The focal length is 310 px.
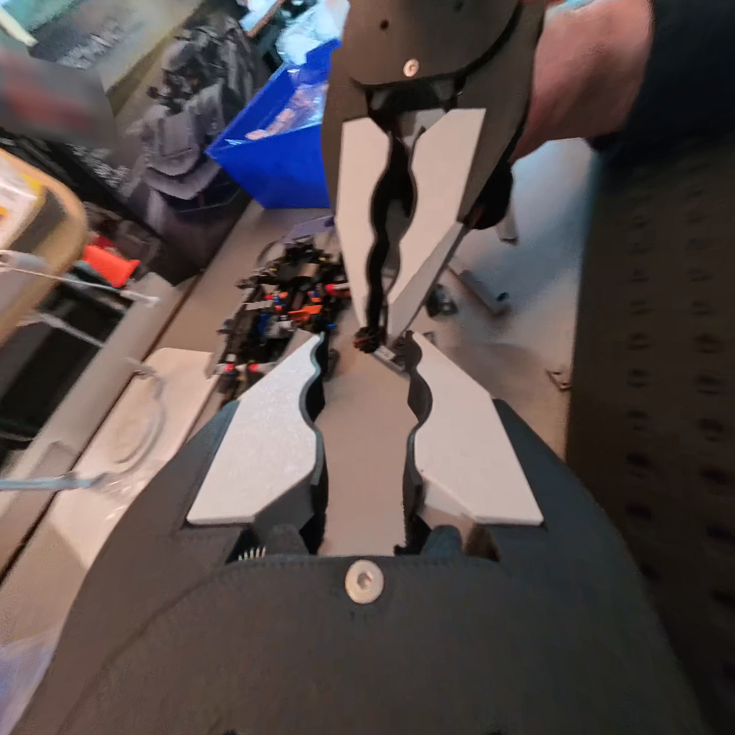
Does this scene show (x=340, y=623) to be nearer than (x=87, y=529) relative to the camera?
Yes

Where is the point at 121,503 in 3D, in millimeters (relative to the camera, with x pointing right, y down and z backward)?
(-243, 135, -306)

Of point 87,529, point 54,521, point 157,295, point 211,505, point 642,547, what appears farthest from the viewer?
point 157,295

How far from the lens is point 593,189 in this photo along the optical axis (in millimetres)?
226

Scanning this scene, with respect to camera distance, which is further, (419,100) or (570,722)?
(419,100)

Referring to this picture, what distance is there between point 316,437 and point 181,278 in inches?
21.36

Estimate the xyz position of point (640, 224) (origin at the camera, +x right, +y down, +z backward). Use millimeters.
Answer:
(166, -87, -188)

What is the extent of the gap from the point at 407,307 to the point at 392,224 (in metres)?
0.052

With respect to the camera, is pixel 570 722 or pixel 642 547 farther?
pixel 642 547

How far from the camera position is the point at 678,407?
0.456 ft

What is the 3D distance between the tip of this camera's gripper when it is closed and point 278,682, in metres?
0.126

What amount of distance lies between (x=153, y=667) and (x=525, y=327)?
9.01 inches

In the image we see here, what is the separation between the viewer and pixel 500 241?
25.7 centimetres

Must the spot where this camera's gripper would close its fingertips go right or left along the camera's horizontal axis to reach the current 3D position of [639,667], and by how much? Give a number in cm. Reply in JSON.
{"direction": "right", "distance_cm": 3.8}

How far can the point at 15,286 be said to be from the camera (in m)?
0.223

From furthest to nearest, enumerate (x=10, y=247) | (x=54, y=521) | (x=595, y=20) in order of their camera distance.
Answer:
(x=54, y=521) > (x=10, y=247) > (x=595, y=20)

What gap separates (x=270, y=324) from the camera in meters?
0.260

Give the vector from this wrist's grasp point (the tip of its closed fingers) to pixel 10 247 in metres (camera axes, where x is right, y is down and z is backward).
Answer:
(-0.257, -0.071, -0.070)

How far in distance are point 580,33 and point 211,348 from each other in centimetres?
39.7

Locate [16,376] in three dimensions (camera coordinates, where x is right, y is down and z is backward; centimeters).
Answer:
(-106.9, 2.7, -93.9)

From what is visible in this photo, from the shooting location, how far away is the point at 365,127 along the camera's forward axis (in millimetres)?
139

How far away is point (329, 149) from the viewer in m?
0.148

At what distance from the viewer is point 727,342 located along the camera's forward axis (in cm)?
14.2

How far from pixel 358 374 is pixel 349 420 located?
0.040m

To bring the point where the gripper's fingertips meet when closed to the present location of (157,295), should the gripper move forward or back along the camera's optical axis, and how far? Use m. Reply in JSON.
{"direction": "forward", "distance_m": 0.379}

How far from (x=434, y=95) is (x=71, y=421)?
0.591 metres

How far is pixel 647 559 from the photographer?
0.121 metres
